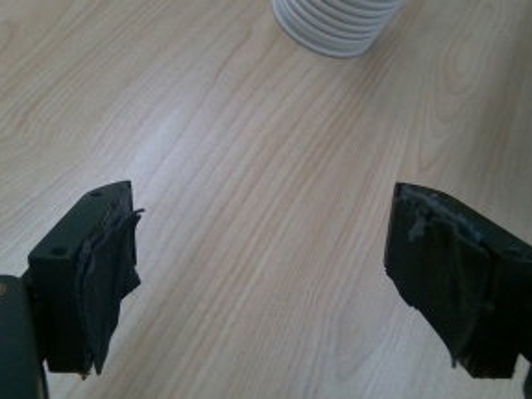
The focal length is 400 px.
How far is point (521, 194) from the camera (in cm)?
24.0
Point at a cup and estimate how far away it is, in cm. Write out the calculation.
Location: (335, 13)
Edges: (278, 19), (390, 19)
Size in pixels = 390 - 278 = 112 px
Physical size ≈ 6.6 cm
Depth = focal length × physical size / size in pixels = 400 × 6.6 / 112 = 23.6 cm
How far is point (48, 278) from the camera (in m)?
0.070
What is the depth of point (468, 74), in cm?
27.7
